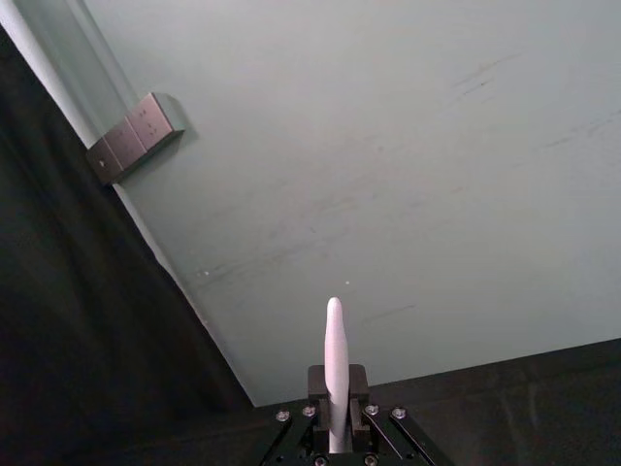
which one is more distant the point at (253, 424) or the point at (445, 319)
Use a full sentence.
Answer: Between the point at (445, 319) and the point at (253, 424), the one that lies farther from the camera is the point at (445, 319).
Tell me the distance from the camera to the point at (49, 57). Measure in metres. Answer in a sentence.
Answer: The distance between the camera and the point at (49, 57) comes out to 0.887m.
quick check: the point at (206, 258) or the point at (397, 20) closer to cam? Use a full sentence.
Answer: The nearer to the camera, of the point at (206, 258) and the point at (397, 20), is the point at (397, 20).
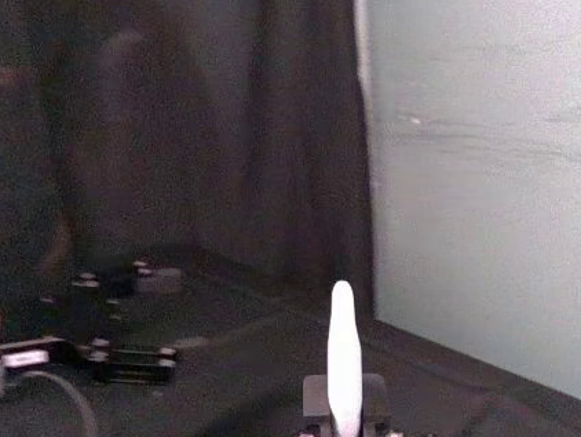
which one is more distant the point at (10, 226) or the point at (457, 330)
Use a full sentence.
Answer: Between the point at (457, 330) and the point at (10, 226), the one that lies farther from the camera is the point at (457, 330).
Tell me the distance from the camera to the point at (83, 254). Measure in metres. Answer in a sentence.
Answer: The distance between the camera and the point at (83, 254) comes out to 0.858m.
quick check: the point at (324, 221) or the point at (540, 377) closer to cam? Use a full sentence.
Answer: The nearer to the camera, of the point at (324, 221) and the point at (540, 377), is the point at (540, 377).
